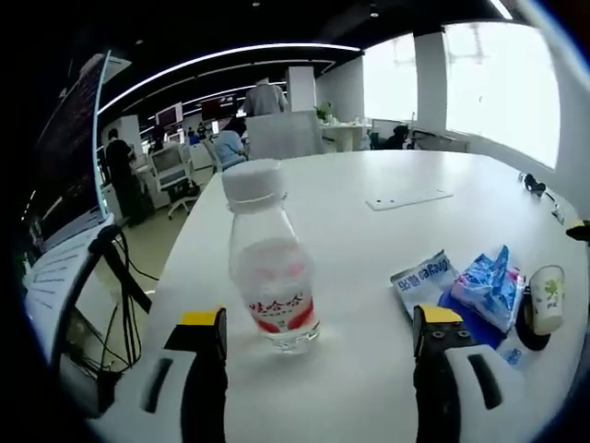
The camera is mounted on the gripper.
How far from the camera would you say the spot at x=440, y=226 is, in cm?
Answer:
34.0 cm
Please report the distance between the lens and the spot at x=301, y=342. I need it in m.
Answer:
0.155 m
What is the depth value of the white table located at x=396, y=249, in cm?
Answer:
29.6 cm
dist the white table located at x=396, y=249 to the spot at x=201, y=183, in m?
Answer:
3.931 m
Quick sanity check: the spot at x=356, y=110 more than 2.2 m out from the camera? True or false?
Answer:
true
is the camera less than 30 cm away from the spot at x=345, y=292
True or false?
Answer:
true
